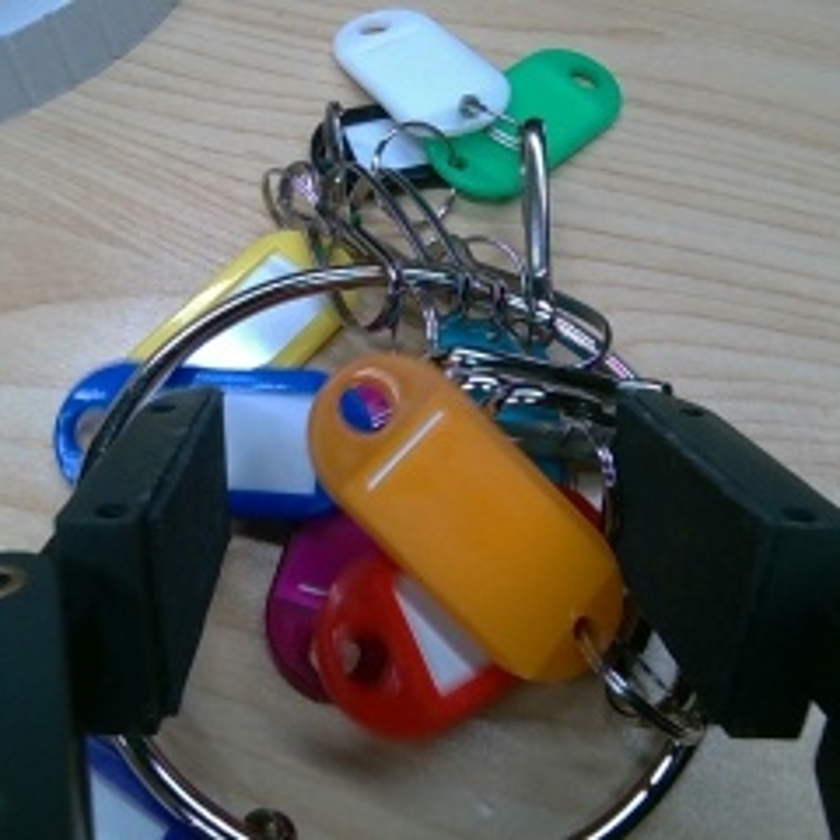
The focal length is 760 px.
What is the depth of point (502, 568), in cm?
8.8
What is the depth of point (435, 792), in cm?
9.6
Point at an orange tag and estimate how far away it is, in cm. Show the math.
Pixel: (425, 474)
Endpoints: (331, 378), (579, 626)
Span in pixels = sqrt((579 - 331)^2 + (626 - 378)^2) = 351 px
Actual span: about 4.0 cm
Distance from the camera = focal length * actual span / span in pixels = 760 * 4.0 / 351 = 8.7 cm
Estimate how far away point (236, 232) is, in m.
0.137
